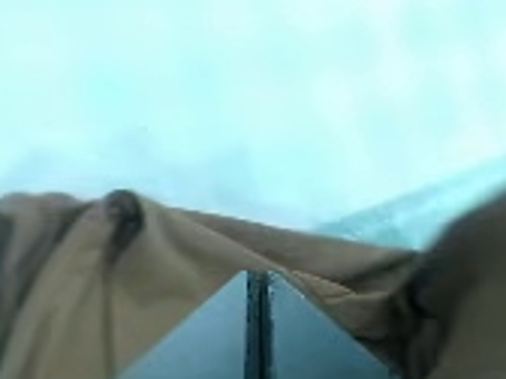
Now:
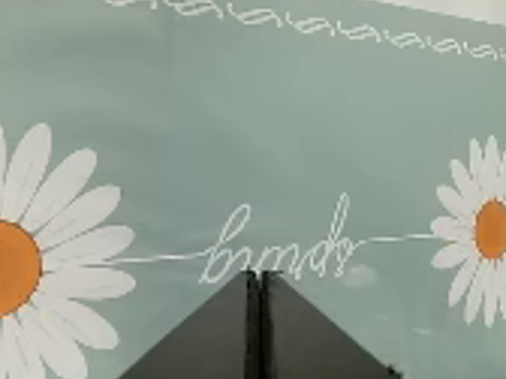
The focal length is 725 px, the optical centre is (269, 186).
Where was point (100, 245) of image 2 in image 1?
out of view
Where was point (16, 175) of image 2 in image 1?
out of view
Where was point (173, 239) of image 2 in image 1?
out of view
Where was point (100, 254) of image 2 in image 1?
out of view
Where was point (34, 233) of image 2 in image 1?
out of view
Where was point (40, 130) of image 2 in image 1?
out of view
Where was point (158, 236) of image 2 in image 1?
out of view
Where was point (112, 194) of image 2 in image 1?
out of view
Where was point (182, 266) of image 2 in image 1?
out of view
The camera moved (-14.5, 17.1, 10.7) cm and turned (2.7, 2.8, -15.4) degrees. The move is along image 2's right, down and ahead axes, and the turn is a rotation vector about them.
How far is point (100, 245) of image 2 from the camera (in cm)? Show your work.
Same point in image 1: out of view, so can't triangulate
Depth by eye ~ 30.0 cm
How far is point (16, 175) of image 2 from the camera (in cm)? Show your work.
Same point in image 1: out of view, so can't triangulate
Depth by eye ~ 28.0 cm
